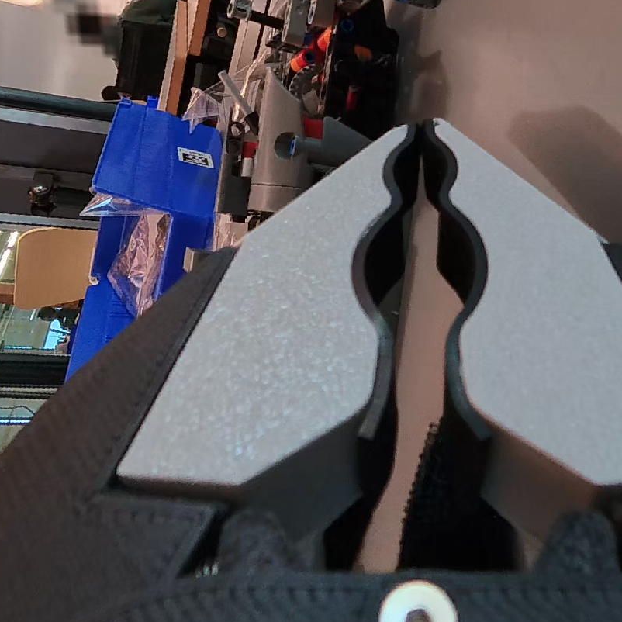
Q: How far from the camera would you say the point at (235, 498) is?
A: 2.7 in
Q: I want the one farther from the camera, the point at (488, 344) or the point at (303, 219).
A: The point at (303, 219)
Q: The point at (343, 63) from the point at (303, 219), distance?
A: 4.9 in
Q: Calculate the distance from the point at (378, 343) to the point at (488, 344).
A: 0.5 in
Q: How far into the scene is the point at (378, 343), counting from the camera?
A: 3.2 in
Q: What depth would a depth sensor at the camera report for the point at (343, 63)?
A: 8.0 in
Q: Tell me the distance from the viewpoint to the point at (608, 191).
A: 4.3 in
